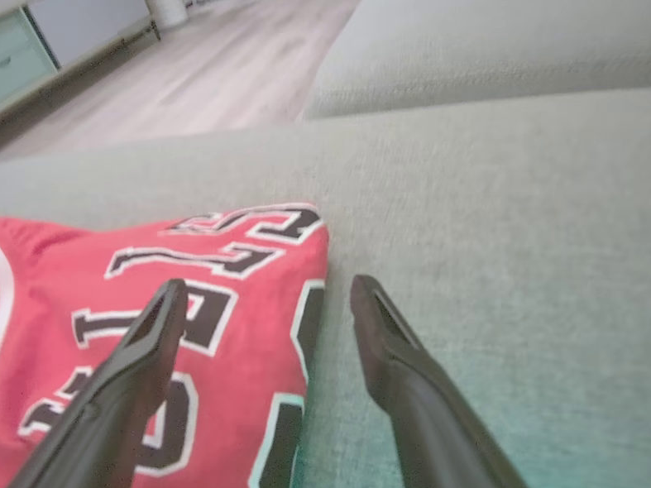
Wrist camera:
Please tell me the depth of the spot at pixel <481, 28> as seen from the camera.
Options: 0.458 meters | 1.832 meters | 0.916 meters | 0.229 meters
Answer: 0.458 meters
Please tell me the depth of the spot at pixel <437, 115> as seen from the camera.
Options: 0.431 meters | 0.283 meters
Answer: 0.283 meters
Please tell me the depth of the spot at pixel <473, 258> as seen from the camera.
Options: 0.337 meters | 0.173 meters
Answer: 0.173 meters
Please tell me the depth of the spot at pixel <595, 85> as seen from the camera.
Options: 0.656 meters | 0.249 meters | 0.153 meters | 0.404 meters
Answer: 0.404 meters
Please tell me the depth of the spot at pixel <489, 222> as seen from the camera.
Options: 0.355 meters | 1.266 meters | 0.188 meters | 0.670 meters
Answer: 0.188 meters
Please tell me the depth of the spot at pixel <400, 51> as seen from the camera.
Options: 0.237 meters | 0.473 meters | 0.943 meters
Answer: 0.473 meters
